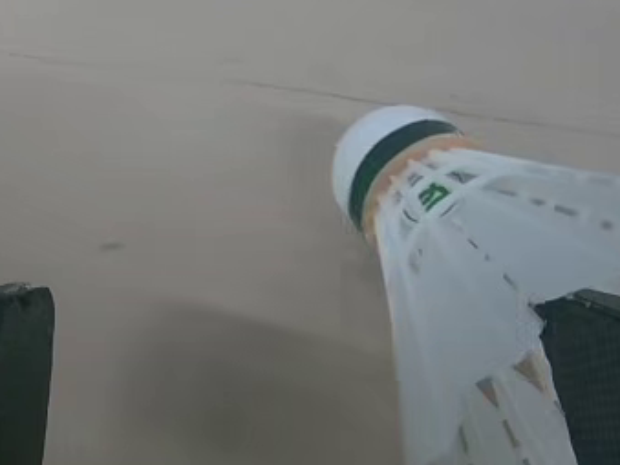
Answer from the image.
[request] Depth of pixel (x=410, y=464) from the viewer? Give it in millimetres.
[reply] about 106 mm
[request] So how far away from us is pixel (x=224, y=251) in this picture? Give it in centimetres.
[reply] about 13.2 cm
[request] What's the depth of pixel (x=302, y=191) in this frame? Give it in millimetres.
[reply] about 145 mm
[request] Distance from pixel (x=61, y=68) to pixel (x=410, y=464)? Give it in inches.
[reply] about 4.8 in
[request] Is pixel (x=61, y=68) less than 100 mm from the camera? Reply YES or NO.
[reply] NO
